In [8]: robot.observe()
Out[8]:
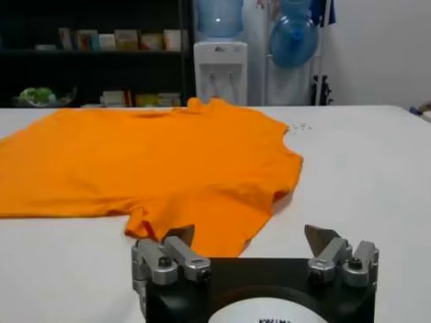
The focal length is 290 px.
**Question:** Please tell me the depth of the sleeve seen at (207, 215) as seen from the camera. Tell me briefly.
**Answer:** Roughly 326mm from the viewpoint.

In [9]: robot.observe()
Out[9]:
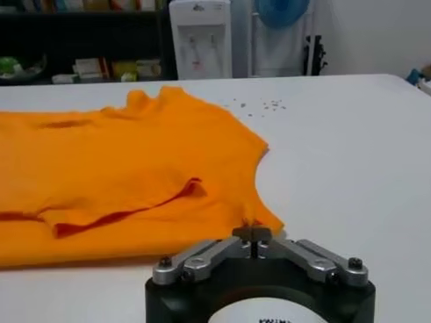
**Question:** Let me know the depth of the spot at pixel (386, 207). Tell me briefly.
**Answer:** That's 261mm.

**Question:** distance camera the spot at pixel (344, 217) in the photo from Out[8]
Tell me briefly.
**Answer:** I'd estimate 316mm.

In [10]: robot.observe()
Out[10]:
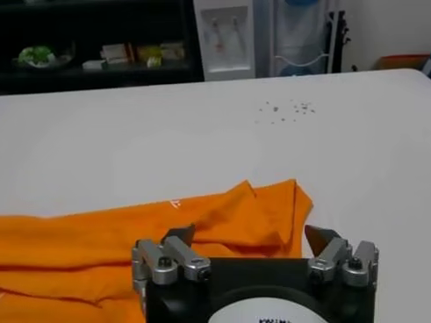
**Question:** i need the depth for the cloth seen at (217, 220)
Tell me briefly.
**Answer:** I'd say 341mm.

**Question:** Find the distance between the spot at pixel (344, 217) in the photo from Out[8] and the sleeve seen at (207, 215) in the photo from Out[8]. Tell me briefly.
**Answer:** 156mm

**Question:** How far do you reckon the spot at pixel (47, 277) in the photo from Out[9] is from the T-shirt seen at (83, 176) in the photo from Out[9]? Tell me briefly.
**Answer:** approx 127mm

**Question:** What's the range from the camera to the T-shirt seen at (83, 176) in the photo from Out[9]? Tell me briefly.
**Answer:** The depth is 331mm.

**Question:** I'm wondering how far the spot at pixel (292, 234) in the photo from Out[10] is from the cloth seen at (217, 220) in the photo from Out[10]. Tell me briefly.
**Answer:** ~89mm

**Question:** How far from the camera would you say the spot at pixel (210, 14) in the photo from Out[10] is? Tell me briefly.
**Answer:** Maybe 1470mm.

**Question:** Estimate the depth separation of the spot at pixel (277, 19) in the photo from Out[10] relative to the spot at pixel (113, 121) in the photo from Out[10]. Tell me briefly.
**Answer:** 1191mm farther.

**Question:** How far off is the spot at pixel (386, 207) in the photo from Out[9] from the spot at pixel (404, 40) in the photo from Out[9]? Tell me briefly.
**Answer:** About 1981mm, straight-line.

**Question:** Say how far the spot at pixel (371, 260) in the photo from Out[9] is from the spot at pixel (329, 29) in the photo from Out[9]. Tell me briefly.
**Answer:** I get 1868mm.

